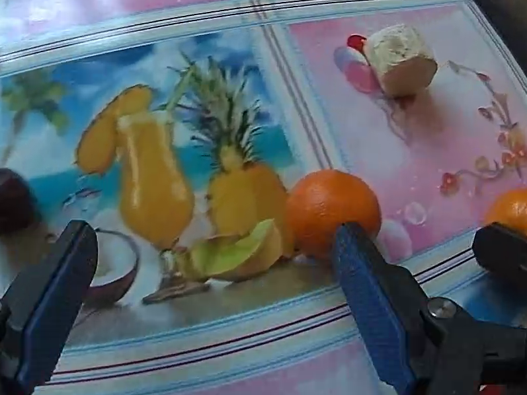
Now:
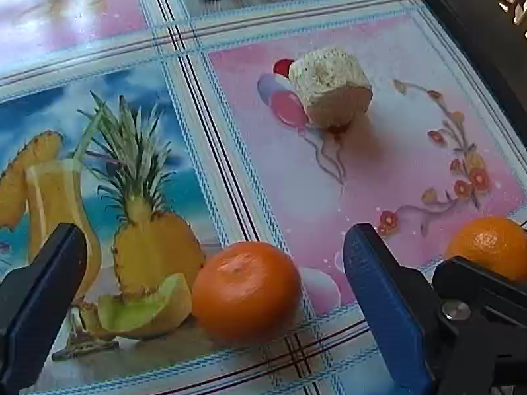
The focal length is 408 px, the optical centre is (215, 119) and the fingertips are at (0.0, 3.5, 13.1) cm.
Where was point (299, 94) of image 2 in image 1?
[375, 63]
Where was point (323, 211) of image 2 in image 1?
[395, 168]
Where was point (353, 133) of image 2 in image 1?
[416, 104]
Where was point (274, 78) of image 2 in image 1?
[348, 50]
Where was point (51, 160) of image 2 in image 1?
[143, 111]
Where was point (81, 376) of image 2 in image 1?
[172, 319]
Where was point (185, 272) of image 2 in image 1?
[275, 218]
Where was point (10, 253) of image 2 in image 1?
[100, 198]
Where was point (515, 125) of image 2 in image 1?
out of view
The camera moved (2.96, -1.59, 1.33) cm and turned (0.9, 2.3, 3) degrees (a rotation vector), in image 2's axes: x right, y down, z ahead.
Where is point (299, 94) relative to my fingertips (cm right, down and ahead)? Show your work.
Match in image 1: (375, 63)
Lens distortion: too large to triangulate
Depth by eye: about 16.2 cm
Right of the camera = (x - centre x) * depth / focal length = (299 - 215) * 16.2 / 408 = 3.3 cm
Down from the camera = (y - centre y) * depth / focal length = (94 - 119) * 16.2 / 408 = -1.0 cm
From the fingertips = (right, down, depth) - fingertips = (3.3, -1.0, 16.2) - (0.0, 3.5, 13.1) = (3.3, -4.5, 3.1) cm
Between the fingers? no
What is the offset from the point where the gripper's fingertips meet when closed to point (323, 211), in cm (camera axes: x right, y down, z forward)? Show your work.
Match in image 1: (395, 168)
Lens distortion: too large to triangulate
Depth by eye: about 15.1 cm
Right of the camera: about 4.2 cm
Down from the camera: about 3.6 cm
From the fingertips = (right, down, depth) - fingertips = (4.2, 3.6, 15.1) - (0.0, 3.5, 13.1) = (4.2, 0.1, 2.0) cm
Between the fingers? no
